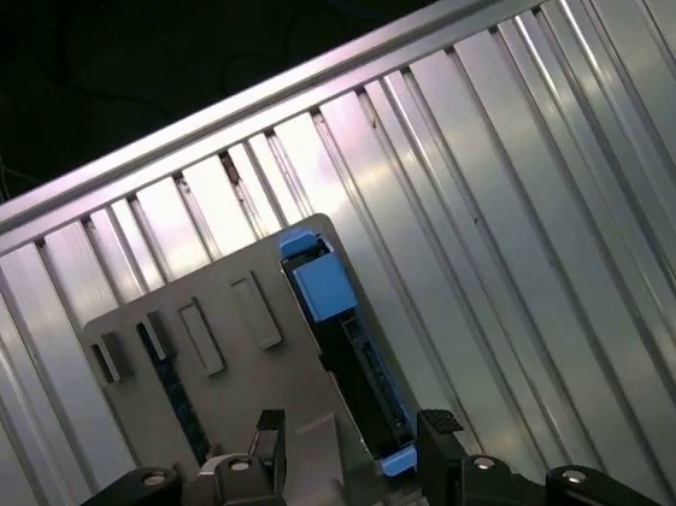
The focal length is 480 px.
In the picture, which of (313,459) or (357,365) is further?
(313,459)

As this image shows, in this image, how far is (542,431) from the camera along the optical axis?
0.378 meters

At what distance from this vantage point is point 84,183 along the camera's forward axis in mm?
367

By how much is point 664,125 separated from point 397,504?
359mm

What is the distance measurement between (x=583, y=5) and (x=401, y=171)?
0.676 ft

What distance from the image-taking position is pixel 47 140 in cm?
119.8

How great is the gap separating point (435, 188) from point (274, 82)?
15.3cm

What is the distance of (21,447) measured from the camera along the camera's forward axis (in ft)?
1.183

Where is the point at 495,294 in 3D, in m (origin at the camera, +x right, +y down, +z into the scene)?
(0.124, 0.033, 0.380)

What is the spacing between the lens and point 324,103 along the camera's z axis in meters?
0.381

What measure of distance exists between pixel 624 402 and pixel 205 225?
360 mm

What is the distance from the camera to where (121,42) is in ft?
3.947

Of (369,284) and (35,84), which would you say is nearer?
(369,284)

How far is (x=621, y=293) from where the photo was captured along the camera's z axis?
38.6cm

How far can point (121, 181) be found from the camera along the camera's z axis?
0.369m

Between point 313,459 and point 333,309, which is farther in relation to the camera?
point 313,459

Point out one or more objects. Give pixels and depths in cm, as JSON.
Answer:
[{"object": "holder plate", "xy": [241, 362], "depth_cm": 35.9}]

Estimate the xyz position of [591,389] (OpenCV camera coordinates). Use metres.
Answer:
(0.199, 0.107, 0.381)
